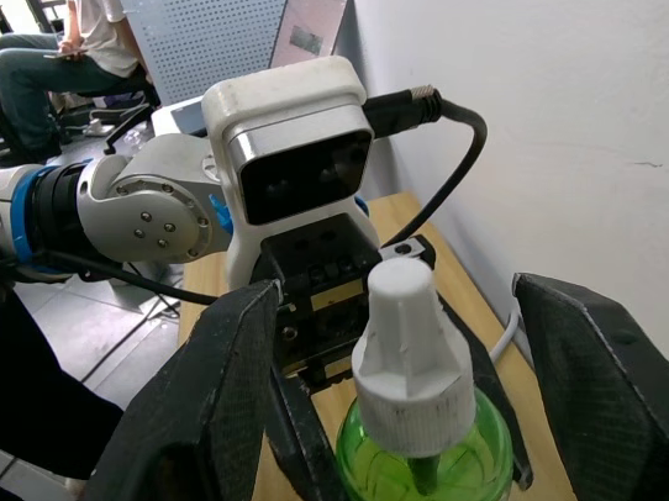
Q: What's the distance to the point at (x=305, y=375) from the camera position (cm)?
A: 18.0
Q: From the camera's viewpoint, is the point at (x=391, y=441) closer in than the point at (x=77, y=228)? True or false?
A: True.
Q: Does the camera see the point at (x=565, y=401) at a greater distance than the point at (x=657, y=73)? True or false?
A: False.
Q: What depth would a depth sensor at the camera report for the point at (x=1, y=265) (cm)?
A: 25.7
Q: Is the separation between the point at (x=93, y=205) and the camera under 30 centimeters? True or false?
A: True.
